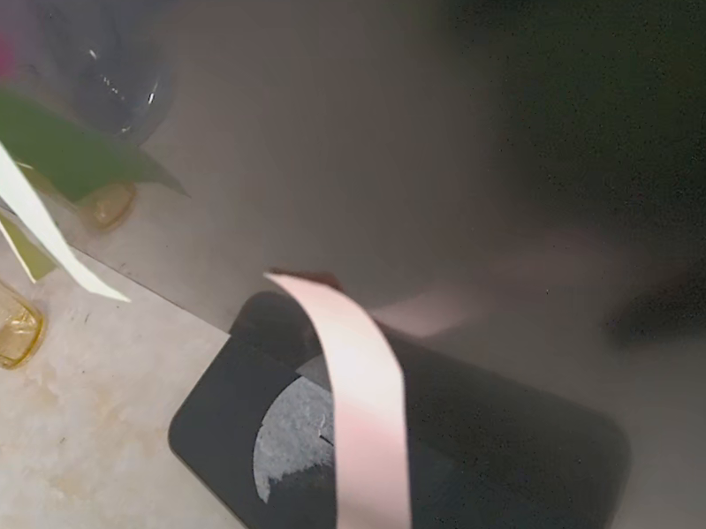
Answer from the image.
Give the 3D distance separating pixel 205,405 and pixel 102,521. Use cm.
around 10.7 cm
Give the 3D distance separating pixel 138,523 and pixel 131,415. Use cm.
around 7.4 cm
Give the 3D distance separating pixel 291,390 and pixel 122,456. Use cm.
around 14.4 cm
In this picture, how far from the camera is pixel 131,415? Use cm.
around 41.9 cm
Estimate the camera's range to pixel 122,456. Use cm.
around 40.5 cm
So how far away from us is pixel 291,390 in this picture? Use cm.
around 36.4 cm
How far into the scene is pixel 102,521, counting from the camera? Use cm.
around 38.7 cm
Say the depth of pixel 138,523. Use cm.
around 37.6 cm
